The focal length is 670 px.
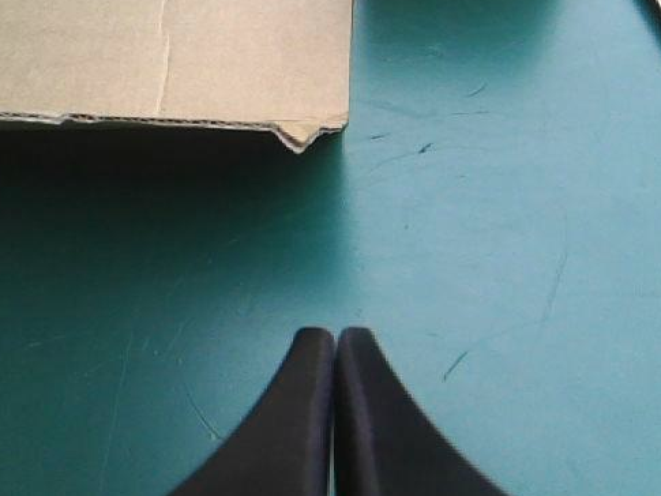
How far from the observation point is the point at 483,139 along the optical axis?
24.8 cm

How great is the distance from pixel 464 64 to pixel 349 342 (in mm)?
180

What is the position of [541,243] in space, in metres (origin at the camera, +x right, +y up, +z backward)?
(0.073, 0.002, -0.233)

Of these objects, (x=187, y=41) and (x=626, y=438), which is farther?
(x=187, y=41)

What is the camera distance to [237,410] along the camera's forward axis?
222 mm

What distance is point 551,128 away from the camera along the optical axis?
24.8cm

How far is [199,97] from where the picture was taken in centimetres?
25.9

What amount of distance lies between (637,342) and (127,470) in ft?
0.544

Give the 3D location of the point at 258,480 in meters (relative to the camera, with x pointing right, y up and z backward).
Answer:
(-0.008, -0.025, -0.075)

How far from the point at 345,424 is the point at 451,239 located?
0.149 m

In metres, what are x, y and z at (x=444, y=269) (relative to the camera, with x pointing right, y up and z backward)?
(0.039, -0.007, -0.232)

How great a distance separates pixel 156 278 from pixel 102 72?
91 millimetres

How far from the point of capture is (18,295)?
0.241m

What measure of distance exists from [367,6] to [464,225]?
0.105 metres

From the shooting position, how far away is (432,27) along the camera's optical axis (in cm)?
26.8

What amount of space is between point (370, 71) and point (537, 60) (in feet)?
0.213

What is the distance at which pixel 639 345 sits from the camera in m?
0.219

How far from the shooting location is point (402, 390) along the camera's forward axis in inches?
3.84

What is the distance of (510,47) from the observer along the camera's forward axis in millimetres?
261
